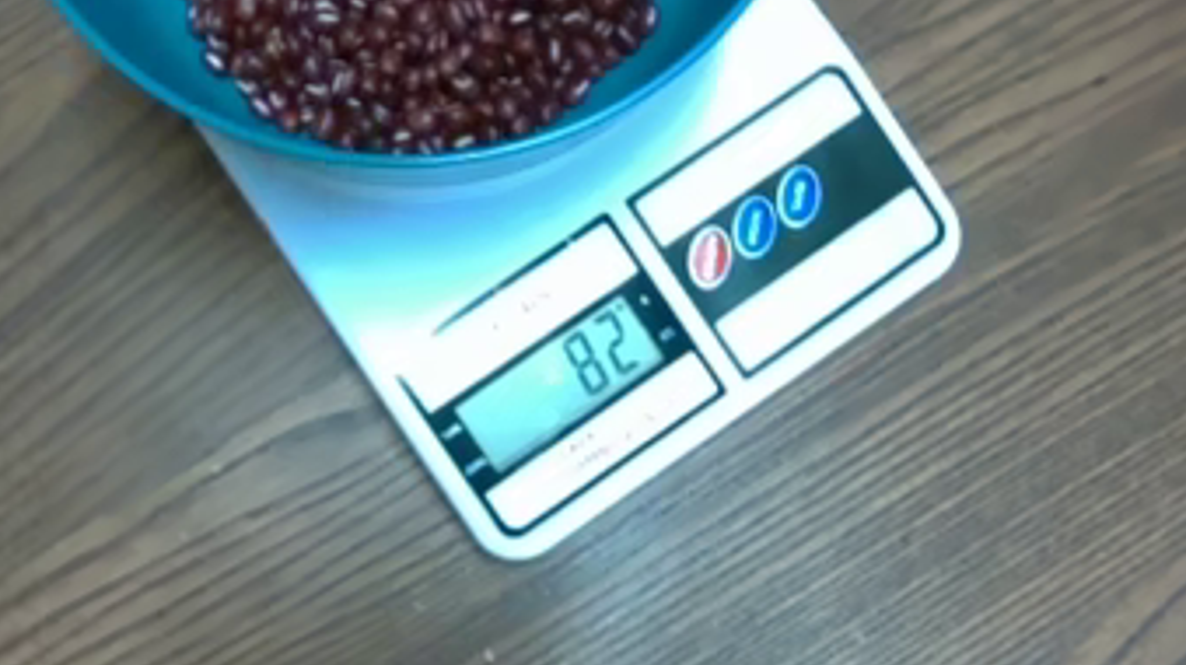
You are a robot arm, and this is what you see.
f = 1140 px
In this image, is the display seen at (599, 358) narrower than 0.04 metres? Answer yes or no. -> Yes.
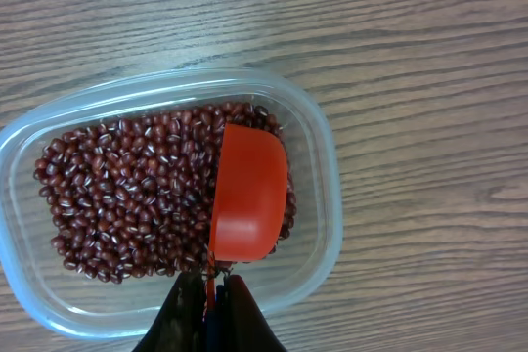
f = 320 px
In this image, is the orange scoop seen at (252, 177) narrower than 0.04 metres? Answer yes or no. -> Yes.
